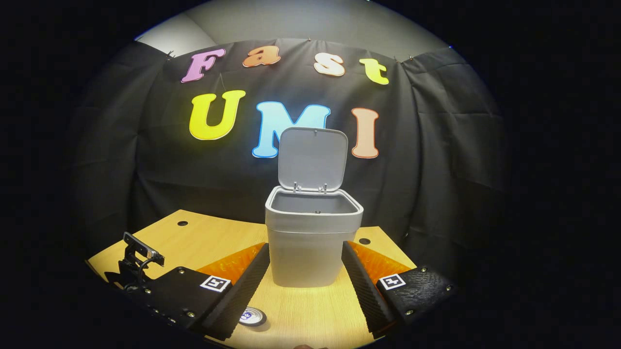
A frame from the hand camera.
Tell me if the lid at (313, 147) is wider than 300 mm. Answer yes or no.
No

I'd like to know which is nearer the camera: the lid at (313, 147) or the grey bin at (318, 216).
grey bin

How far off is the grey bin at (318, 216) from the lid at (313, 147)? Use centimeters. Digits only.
22.6

